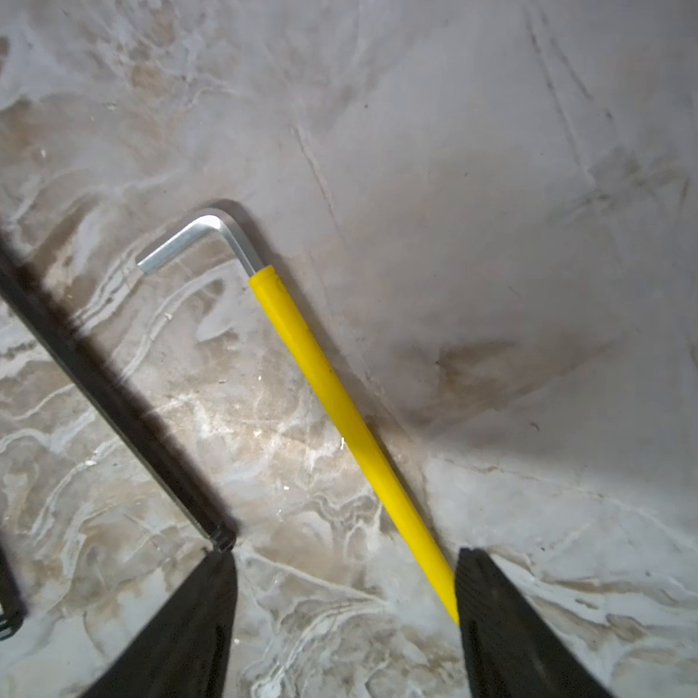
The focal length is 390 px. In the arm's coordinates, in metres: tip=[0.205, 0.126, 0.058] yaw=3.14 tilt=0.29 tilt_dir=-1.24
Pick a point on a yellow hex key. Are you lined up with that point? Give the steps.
Yellow hex key: pixel (342, 410)
Going straight down, the gripper lands at: (362, 474)
Gap right in the picture ≈ -0.007 m
Gap up in the picture ≈ 0.022 m
Picture right, in the arm's axes = (cos(yaw), sin(yaw)) = (cos(3.14), sin(3.14)) = (-1.000, 0.002)
Picture up, in the arm's axes = (-sin(yaw), cos(yaw)) = (-0.002, -1.000)
Move = gap right × picture right + gap up × picture up = -0.007 × (-1.000, 0.002) + 0.022 × (-0.002, -1.000) = (0.007, -0.022) m
New position = tip + move = (0.205, 0.126) + (0.007, -0.022) = (0.212, 0.104) m
Distance to move = √(0.007² + (-0.022)²) = 0.023 m
Lined up (within 0.02 m)? 0.023 ≥ 0.02, so no
